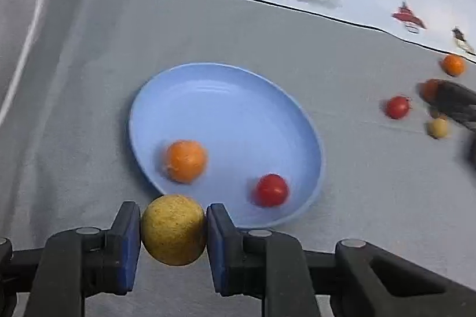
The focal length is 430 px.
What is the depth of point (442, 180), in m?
0.461
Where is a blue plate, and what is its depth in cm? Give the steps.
Position in the image: (216, 98)
Opposite edges: (133, 101), (322, 182)
Size in pixels = sqrt((322 - 133)**2 + (182 - 101)**2) = 206 px
Actual size ~ 20.1 cm
Depth = focal length * actual size / size in pixels = 430 * 20.1 / 206 = 42.0 cm
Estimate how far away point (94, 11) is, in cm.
53.6
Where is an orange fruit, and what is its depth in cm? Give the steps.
Position in the image: (185, 159)
Opposite edges: (163, 162), (207, 162)
Size in pixels = 207 - 163 = 44 px
Actual size ~ 3.9 cm
Depth = focal length * actual size / size in pixels = 430 * 3.9 / 44 = 38.1 cm
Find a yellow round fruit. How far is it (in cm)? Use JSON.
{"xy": [173, 230], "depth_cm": 12.8}
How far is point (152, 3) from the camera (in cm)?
57.0
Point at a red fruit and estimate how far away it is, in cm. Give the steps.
Position in the image: (270, 189)
Opposite edges: (252, 190), (289, 190)
Size in pixels = 289 - 252 = 37 px
Actual size ~ 3.5 cm
Depth = focal length * actual size / size in pixels = 430 * 3.5 / 37 = 40.7 cm
